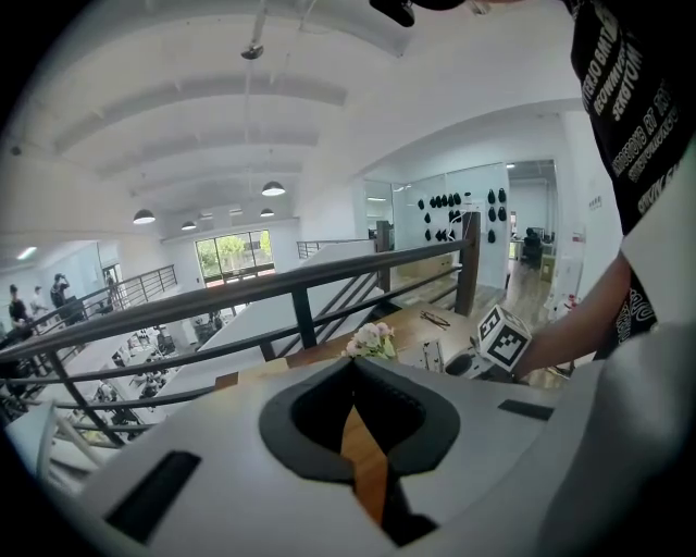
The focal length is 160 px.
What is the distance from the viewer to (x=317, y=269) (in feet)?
2.06

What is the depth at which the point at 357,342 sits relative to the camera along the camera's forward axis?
53.5 centimetres

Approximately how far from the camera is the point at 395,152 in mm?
1928

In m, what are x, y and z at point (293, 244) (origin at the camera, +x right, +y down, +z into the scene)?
(-2.360, -1.365, 6.569)

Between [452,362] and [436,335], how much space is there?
0.33 meters

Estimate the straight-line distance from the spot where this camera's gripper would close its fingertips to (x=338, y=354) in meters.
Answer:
0.49

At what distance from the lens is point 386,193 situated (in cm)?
399.5

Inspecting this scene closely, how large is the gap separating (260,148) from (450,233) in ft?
16.20

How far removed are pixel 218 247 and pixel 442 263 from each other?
7.51 metres

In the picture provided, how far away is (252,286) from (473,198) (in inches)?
152.15

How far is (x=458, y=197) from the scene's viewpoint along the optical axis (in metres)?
2.90

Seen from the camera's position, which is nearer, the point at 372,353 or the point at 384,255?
the point at 372,353

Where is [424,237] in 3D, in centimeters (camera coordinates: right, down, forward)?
(190.8, -99.9, 390.5)

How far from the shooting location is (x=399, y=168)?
3.01 meters

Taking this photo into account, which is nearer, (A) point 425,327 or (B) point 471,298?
(A) point 425,327

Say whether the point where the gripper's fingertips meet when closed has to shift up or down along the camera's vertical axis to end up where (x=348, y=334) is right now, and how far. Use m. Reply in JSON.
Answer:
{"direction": "down", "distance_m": 0.191}

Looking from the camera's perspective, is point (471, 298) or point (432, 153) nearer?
point (471, 298)

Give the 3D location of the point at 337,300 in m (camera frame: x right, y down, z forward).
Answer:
(-0.176, 0.352, 2.383)

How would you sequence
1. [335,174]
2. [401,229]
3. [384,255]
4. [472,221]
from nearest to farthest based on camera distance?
1. [384,255]
2. [472,221]
3. [335,174]
4. [401,229]

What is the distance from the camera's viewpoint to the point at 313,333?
2.197 feet

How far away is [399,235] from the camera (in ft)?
13.87

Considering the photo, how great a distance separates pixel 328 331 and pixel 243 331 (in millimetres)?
1207

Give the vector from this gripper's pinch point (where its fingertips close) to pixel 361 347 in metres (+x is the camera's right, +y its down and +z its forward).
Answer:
(0.032, 0.184, 0.413)

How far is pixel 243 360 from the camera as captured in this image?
1727 millimetres

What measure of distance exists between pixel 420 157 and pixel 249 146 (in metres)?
3.80

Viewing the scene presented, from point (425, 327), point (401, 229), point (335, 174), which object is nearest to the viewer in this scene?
point (425, 327)

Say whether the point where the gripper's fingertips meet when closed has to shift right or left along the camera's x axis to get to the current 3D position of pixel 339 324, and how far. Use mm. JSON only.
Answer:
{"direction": "left", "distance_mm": 159}
